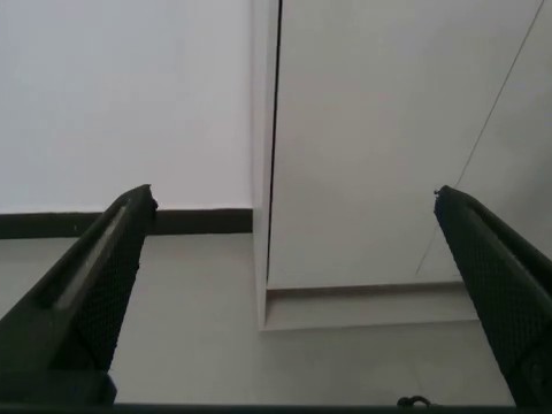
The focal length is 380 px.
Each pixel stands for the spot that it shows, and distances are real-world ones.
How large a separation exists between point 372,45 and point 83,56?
43.9 cm

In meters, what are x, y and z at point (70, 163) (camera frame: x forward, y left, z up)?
(0.660, 0.367, 0.077)

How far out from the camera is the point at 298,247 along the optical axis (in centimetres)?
49.2

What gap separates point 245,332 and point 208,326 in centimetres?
6.5

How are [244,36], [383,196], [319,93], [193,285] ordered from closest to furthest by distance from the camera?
[319,93], [383,196], [244,36], [193,285]

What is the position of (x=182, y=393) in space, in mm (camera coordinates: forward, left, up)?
(565, 144, -286)

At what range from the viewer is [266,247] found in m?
0.481

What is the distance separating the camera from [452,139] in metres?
0.410

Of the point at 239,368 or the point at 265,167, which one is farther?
the point at 239,368

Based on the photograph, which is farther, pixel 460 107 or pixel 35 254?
pixel 35 254

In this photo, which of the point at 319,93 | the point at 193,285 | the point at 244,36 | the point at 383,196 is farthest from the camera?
the point at 193,285

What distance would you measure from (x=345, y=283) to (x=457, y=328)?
274mm

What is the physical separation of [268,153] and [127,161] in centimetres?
38.6

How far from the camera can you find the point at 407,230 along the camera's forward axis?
0.498m

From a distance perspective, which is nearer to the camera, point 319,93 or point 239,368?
point 319,93

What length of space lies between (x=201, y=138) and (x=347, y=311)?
395 millimetres

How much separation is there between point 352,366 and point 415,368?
0.105 meters

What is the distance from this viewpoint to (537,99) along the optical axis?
38.9cm

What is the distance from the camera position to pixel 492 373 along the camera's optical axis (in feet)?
2.036

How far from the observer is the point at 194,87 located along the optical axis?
1.960 ft

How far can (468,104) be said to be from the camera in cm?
38.4

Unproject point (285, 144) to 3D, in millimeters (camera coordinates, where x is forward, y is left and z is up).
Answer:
(384, -9, 64)

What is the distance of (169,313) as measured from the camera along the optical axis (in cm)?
65.7
